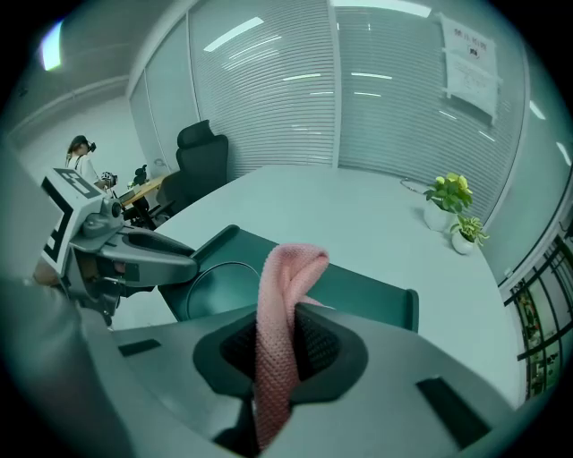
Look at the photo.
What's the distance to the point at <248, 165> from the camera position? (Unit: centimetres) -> 92.1 centimetres
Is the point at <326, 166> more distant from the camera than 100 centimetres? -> No
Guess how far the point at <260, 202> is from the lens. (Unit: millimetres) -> 411 millimetres
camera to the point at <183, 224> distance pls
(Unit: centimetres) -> 36.6 centimetres
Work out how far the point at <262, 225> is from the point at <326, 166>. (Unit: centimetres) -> 59.1 centimetres
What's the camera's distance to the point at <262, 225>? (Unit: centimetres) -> 31.4 centimetres
